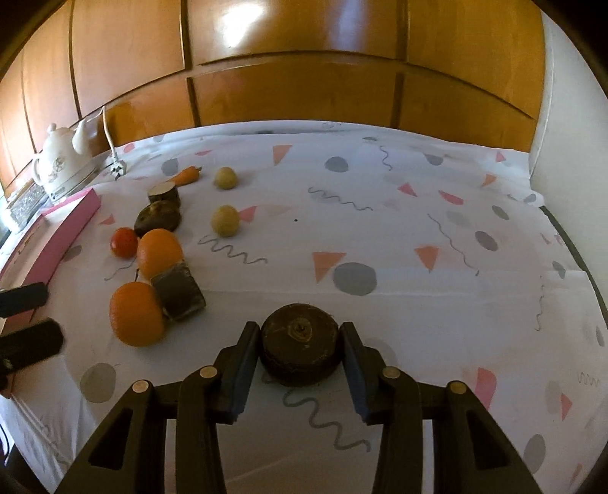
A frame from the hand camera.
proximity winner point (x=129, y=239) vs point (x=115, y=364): point (x=115, y=364)
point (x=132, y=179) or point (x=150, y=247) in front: point (x=150, y=247)
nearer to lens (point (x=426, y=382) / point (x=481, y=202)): point (x=426, y=382)
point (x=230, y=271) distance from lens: 16.0 cm
